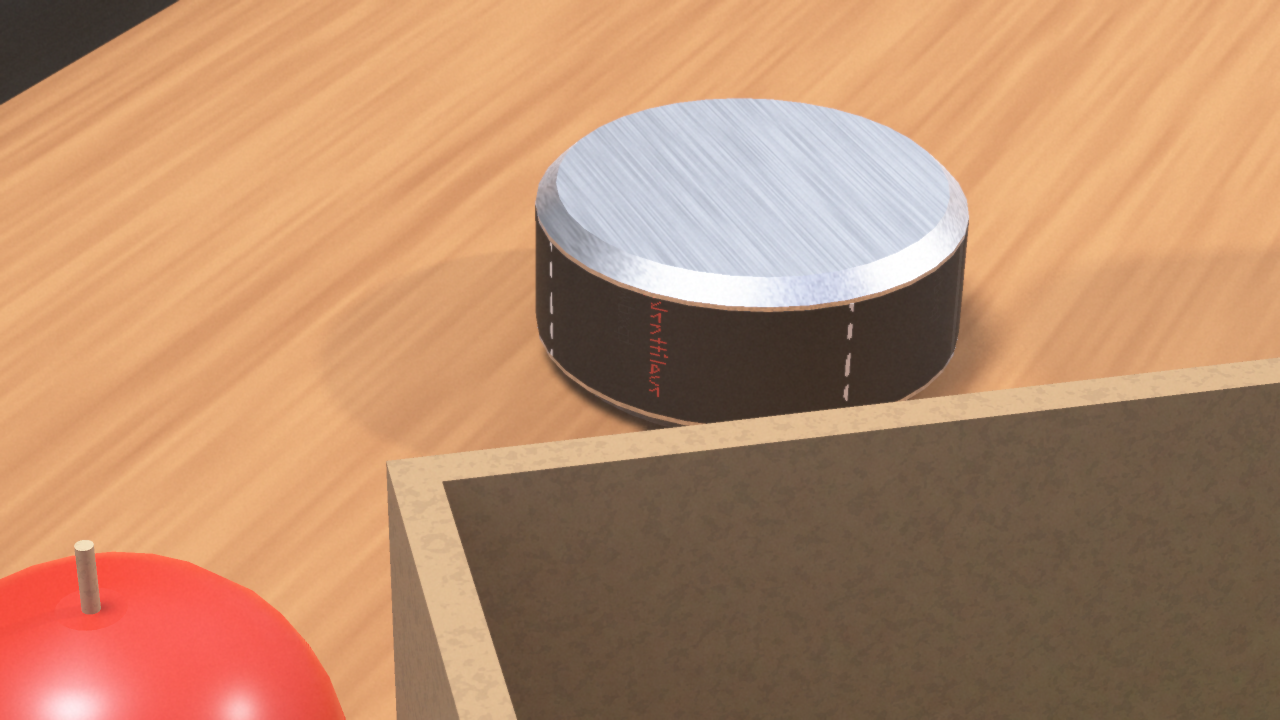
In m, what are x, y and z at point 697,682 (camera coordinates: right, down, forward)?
(0.006, 0.035, 0.281)

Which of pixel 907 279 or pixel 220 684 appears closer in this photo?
pixel 220 684

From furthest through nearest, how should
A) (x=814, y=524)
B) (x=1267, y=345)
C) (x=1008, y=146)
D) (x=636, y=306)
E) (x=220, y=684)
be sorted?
(x=1008, y=146), (x=1267, y=345), (x=636, y=306), (x=220, y=684), (x=814, y=524)

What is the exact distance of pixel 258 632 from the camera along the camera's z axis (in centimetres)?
34.6

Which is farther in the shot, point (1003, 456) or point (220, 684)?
point (220, 684)

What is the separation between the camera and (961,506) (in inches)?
10.93

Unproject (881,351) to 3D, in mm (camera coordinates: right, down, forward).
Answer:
(45, -2, 485)

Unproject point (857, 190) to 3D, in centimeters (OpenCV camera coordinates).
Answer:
(4.2, -3.3, 50.4)

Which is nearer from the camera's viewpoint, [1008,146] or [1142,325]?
[1142,325]

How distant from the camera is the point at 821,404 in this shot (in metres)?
0.48

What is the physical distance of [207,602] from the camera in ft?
1.13

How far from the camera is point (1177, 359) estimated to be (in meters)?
0.52

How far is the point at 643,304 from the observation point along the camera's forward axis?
0.48m

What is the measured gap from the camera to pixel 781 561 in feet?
0.90

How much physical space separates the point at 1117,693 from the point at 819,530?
0.153 feet

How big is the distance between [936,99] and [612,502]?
0.37 meters

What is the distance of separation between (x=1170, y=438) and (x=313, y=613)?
20.0cm

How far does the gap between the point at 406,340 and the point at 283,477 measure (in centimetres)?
5.4

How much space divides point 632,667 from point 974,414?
0.05 metres

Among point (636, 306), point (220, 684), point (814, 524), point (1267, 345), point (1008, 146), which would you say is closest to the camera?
point (814, 524)

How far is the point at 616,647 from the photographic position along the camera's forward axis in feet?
0.91

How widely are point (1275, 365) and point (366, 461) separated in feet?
0.77

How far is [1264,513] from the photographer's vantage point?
0.946ft
